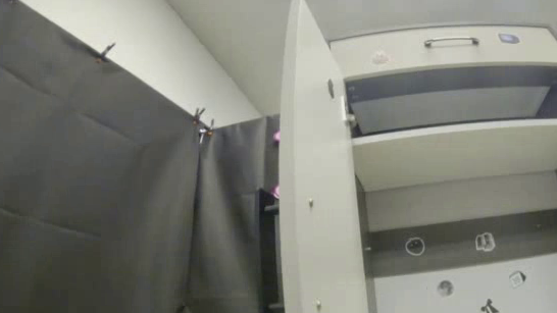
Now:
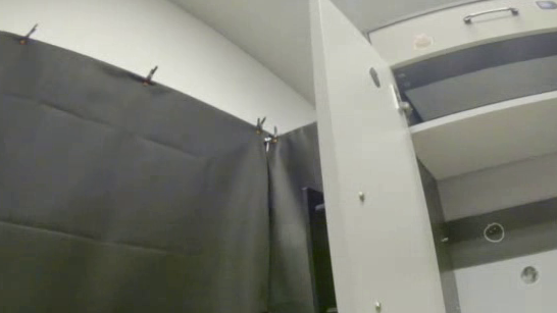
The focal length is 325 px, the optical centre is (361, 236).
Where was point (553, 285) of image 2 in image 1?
[467, 299]
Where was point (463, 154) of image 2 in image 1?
[396, 170]
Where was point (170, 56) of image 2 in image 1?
[128, 35]
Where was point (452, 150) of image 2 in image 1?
[387, 165]
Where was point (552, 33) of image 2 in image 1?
[506, 66]
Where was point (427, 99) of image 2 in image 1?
[371, 114]
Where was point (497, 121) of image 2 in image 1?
[434, 144]
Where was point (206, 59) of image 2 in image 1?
[161, 41]
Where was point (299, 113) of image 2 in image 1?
[238, 109]
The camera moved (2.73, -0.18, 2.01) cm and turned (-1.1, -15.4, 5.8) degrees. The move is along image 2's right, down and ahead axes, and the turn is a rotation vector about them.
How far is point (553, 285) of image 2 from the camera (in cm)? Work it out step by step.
Same point in image 1: (467, 299)
Lens distortion: too large to triangulate
Depth by eye ~ 56.4 cm
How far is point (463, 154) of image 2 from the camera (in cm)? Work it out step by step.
Same point in image 1: (396, 170)
Lens distortion: too large to triangulate
Depth by eye ~ 60.8 cm
